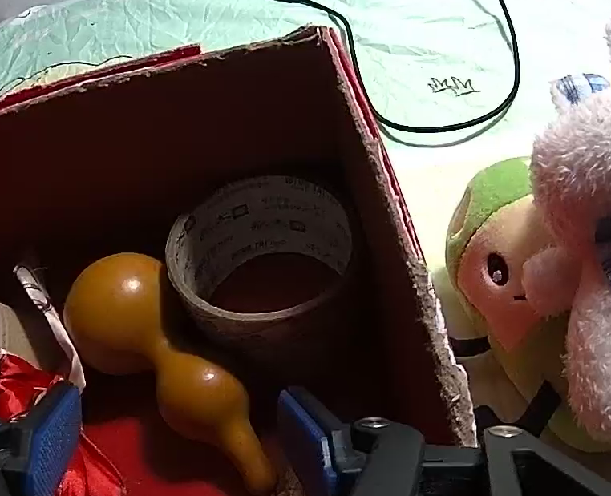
**Please compare point (392, 42) and point (434, 316) and say which is nearer to the camera. Reply in plain English.**
I'd say point (434, 316).

**Report the depth value at point (578, 443). Reply in plain English.**
Roughly 23.0 cm.

**What depth would a depth sensor at the camera report for point (302, 19)? Reply in plain English.**
47.0 cm.

**Point (563, 50) and point (372, 467): which is further from the camera? Reply in plain English.**
I think point (563, 50).

**Say how far point (434, 316) is from point (578, 443). Reply in plain English.**
Around 13.7 cm, point to point.

**Point (372, 467) and point (392, 42): distance? Reply in plain English.**
About 40.3 cm.

**Say the depth of point (330, 160). Reply in plain English.**
Its depth is about 28.0 cm.

**How far does point (563, 50) sit from point (302, 19)? Reply in plain English.**
Best guess: 21.2 cm.

